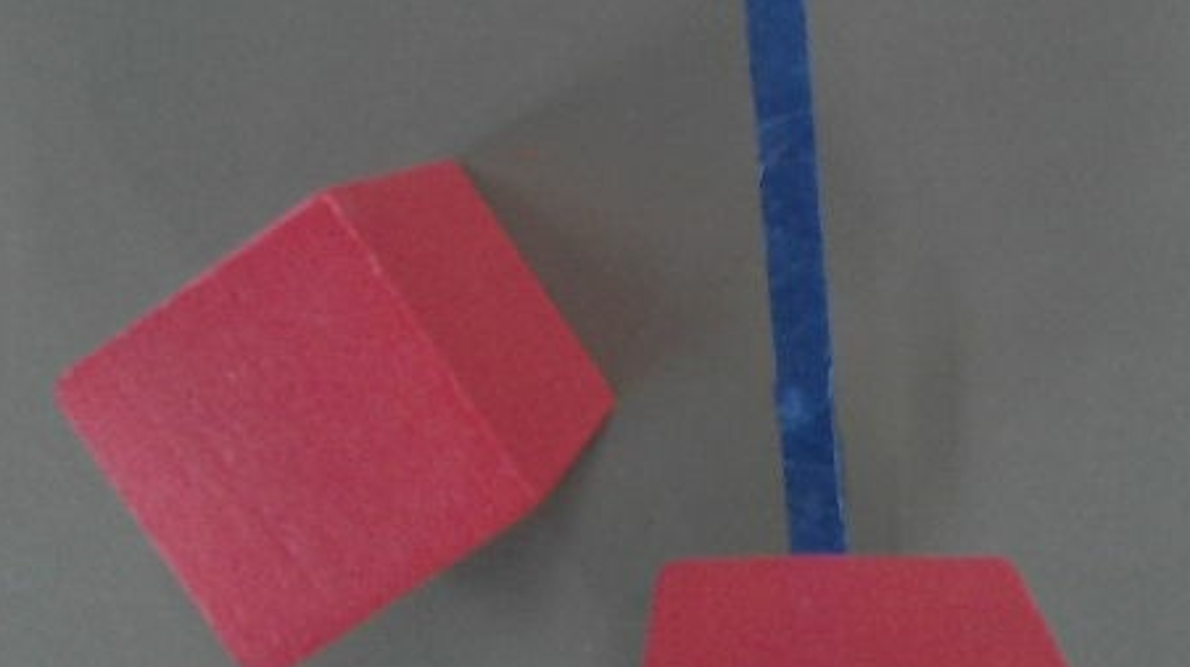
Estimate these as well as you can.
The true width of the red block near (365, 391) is 2.5 inches.
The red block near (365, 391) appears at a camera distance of 5.8 inches.
